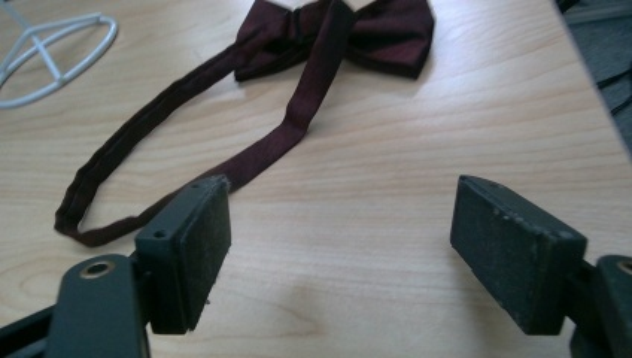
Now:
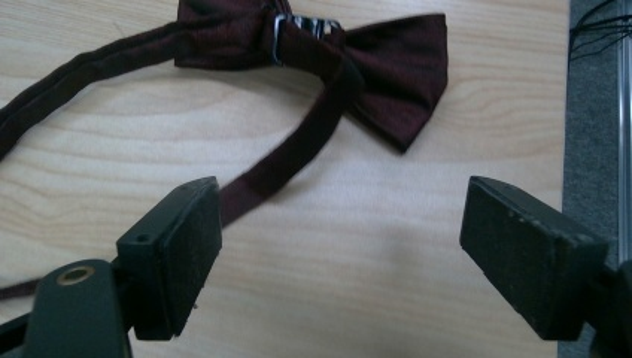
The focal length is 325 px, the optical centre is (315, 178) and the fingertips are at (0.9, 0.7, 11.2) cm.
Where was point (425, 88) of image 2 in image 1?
[416, 23]
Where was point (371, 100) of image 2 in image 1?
[379, 52]
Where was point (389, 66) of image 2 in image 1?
[384, 21]
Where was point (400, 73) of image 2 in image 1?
[392, 22]
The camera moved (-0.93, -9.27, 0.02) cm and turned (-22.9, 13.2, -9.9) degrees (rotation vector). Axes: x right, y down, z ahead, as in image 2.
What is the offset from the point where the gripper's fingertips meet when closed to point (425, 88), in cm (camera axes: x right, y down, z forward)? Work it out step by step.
Same point in image 1: (416, 23)
Lens distortion: small
Corrected for the turn = (416, 23) rotated by (22.9, -13.2, 9.9) degrees = (401, -146)
Shift in y = -146 - 88 = -234 px
Pixels from centre = -146 - 178 = -324 px
Depth = (focal length * move down - pixels from centre * move ahead) / shift = (325 * (-9.27) - (-324) * 0.02) / (-234) = (-3012.75 - (-6.48)) / (-234) = -3006.27 / (-234) = 12.8 cm
Right of the camera = (x - centre x) * depth / focal length = (425 - 315) * 12.8 / 325 = 4.3 cm
Down from the camera = (y - centre y) * depth / focal length = (88 - 178) * 12.8 / 325 = -3.5 cm
Offset = (right, down, depth) - fingertips = (4.3, -3.5, 12.8) - (0.9, 0.7, 11.2) = (3.4, -4.2, 1.6) cm
Is that point where the fingertips would close? no
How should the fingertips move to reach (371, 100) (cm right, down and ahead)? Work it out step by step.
Same point in image 1: (379, 52)
Lens distortion: small
Corrected for the turn = (379, 52) rotated by (22.9, -13.2, 9.9) degrees = (349, -117)
Shift in y = -117 - 100 = -217 px
Pixels from centre = -117 - 178 = -295 px
Depth = (focal length * move down - pixels from centre * move ahead) / shift = (325 * (-9.27) - (-295) * 0.02) / (-217) = (-3012.75 - (-5.9)) / (-217) = -3006.85 / (-217) = 13.9 cm
Right of the camera = (x - centre x) * depth / focal length = (371 - 315) * 13.9 / 325 = 2.4 cm
Down from the camera = (y - centre y) * depth / focal length = (100 - 178) * 13.9 / 325 = -3.3 cm
Offset = (right, down, depth) - fingertips = (2.4, -3.3, 13.9) - (0.9, 0.7, 11.2) = (1.5, -4.0, 2.7) cm
Is that point where the fingertips would close? no
